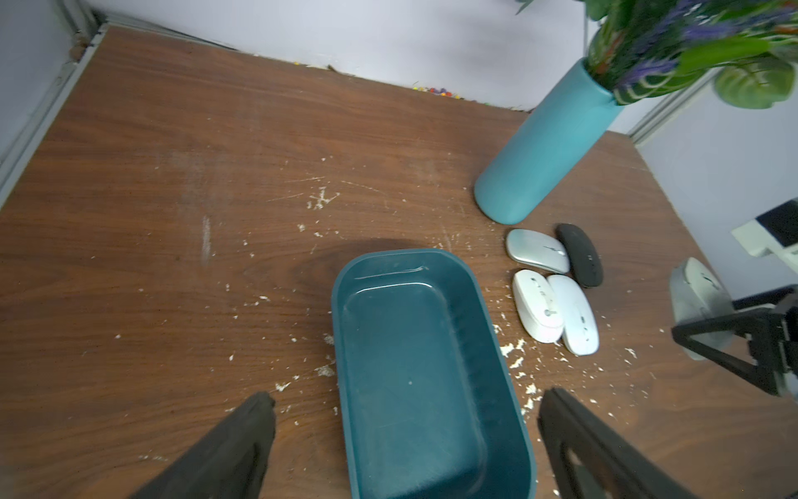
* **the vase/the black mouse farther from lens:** the black mouse
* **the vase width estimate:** 8.0 centimeters
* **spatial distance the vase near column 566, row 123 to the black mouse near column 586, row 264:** 22.9 centimeters
